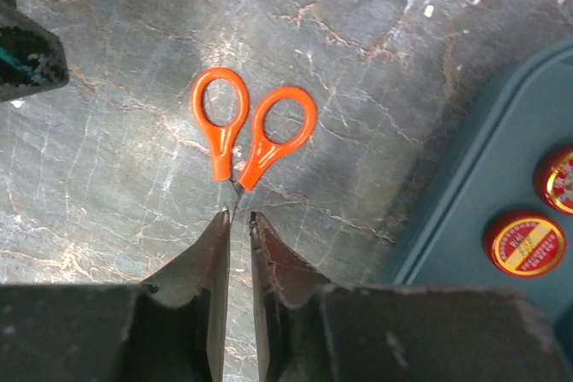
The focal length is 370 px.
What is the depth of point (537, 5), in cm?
12.7
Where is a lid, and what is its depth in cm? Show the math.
Location: (524, 238)
Opposite edges: (524, 211), (524, 277)
Size in pixels = 277 − 211 = 66 px
Actual size ≈ 2.6 cm
Depth = focal length × actual size ÷ size in pixels = 370 × 2.6 ÷ 66 = 14.6 cm
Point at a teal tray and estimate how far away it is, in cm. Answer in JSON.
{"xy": [539, 111], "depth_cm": 13.3}
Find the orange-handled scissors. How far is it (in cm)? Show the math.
Location: (267, 150)
Opposite edges: (197, 79), (276, 160)
Size in pixels = √((276 − 197)² + (160 − 79)²) = 113 px
Actual size ≈ 4.7 cm
Depth = focal length × actual size ÷ size in pixels = 370 × 4.7 ÷ 113 = 15.4 cm
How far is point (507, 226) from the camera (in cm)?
13.8
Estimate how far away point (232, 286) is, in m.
0.176
